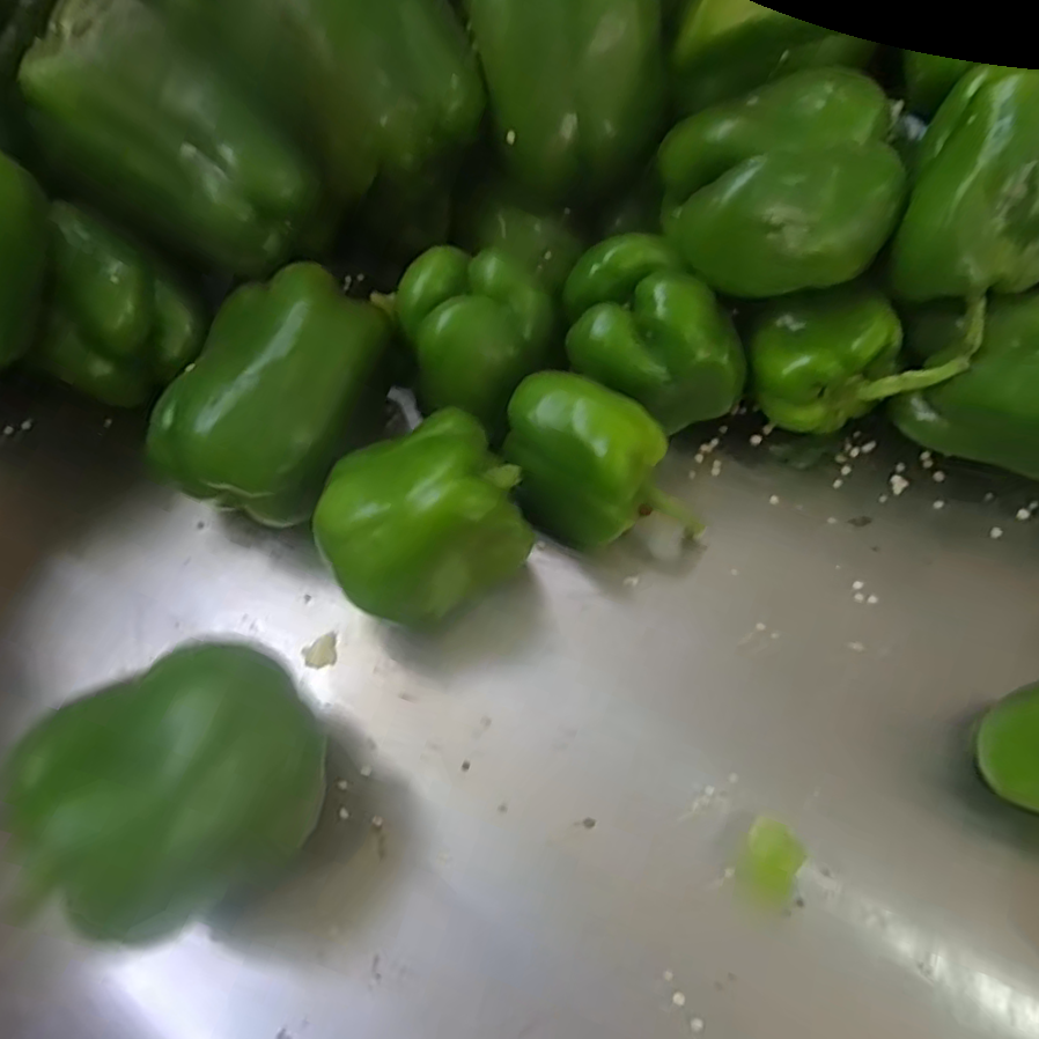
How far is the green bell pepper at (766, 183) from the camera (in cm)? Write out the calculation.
Opposite edges: (658, 177), (906, 177)
True size ≈ 11.3 cm
Size in the image = 906 − 658 = 248 px
Focal length ≈ 720 px
Distance = focal length × true size ÷ size in the image = 720 × 11.3 ÷ 248 = 32.8 cm
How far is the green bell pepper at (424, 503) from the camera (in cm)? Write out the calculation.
Opposite edges: (332, 575), (519, 468)
True size ≈ 9.7 cm
Size in the image = √((519 − 332)² + (575 − 468)²) = 215 px
Distance = focal length × true size ÷ size in the image = 720 × 9.7 ÷ 215 = 32.5 cm
